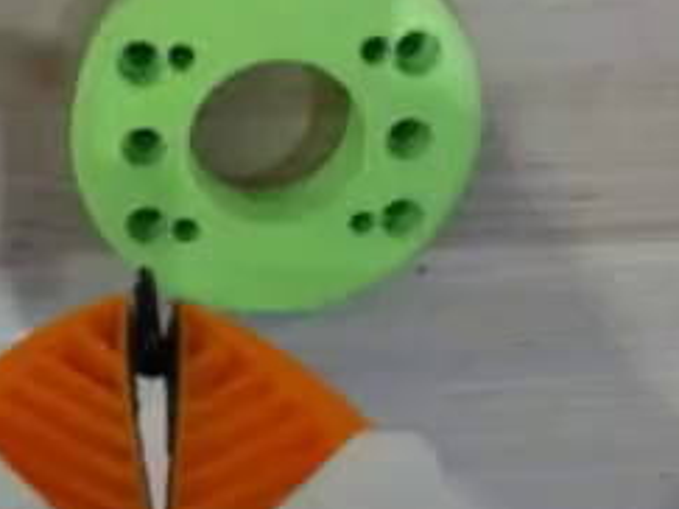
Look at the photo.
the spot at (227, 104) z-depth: 9.4 inches.
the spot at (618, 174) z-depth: 10.5 inches.
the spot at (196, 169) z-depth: 9.0 inches.
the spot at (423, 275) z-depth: 10.7 inches.
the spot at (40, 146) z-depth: 9.3 inches.
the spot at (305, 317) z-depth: 10.7 inches.
